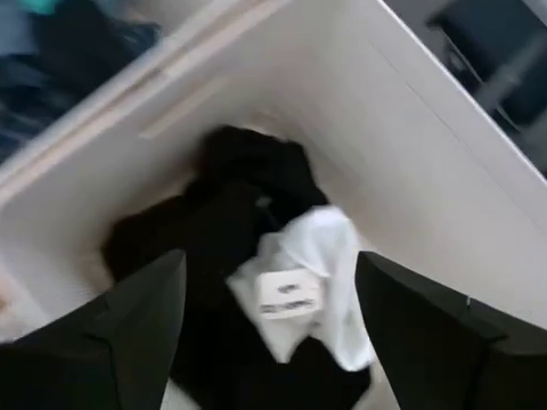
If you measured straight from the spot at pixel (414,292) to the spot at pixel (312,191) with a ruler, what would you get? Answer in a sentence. The distance from the spot at pixel (414,292) to the spot at pixel (312,191) is 266 millimeters.
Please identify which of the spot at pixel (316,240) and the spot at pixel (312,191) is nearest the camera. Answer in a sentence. From the camera's viewpoint, the closer of the spot at pixel (316,240) and the spot at pixel (312,191) is the spot at pixel (316,240).
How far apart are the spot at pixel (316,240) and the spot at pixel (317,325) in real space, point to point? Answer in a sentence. Measured in 3D, the distance from the spot at pixel (316,240) to the spot at pixel (317,325) is 70 millimeters.
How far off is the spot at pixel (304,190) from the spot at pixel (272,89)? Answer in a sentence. The Euclidean distance from the spot at pixel (272,89) to the spot at pixel (304,190) measures 97 millimeters.
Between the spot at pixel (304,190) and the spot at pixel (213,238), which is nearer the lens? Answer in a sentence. Of the spot at pixel (213,238) and the spot at pixel (304,190), nearest the camera position is the spot at pixel (213,238).
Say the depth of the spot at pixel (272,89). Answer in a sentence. The depth of the spot at pixel (272,89) is 337 millimeters.
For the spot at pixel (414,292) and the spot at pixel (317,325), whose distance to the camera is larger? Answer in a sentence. Of the spot at pixel (414,292) and the spot at pixel (317,325), the one farther from the camera is the spot at pixel (317,325).
